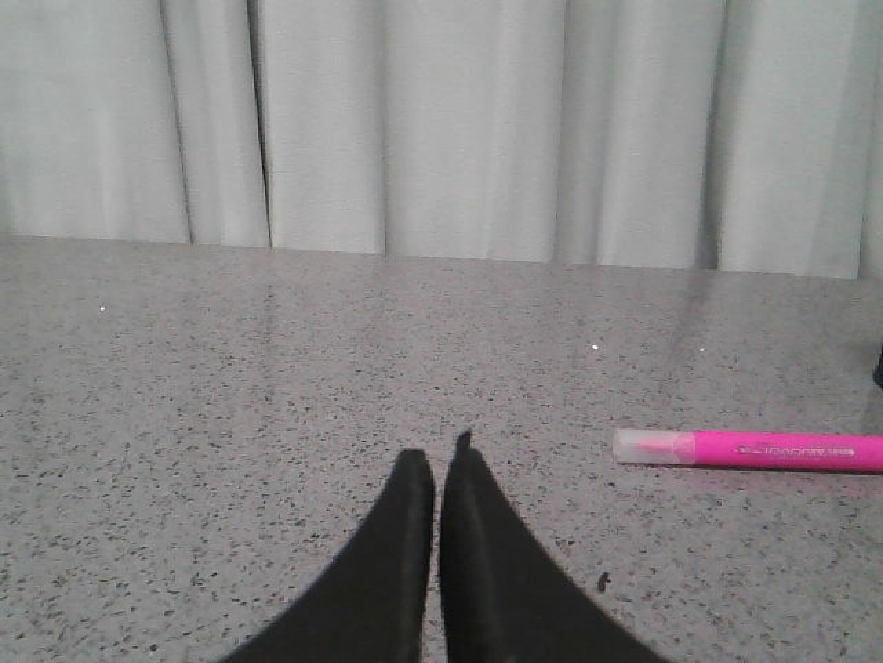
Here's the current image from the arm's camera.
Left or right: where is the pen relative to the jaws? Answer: Should be right.
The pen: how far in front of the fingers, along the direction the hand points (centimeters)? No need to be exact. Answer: 17 cm or so.
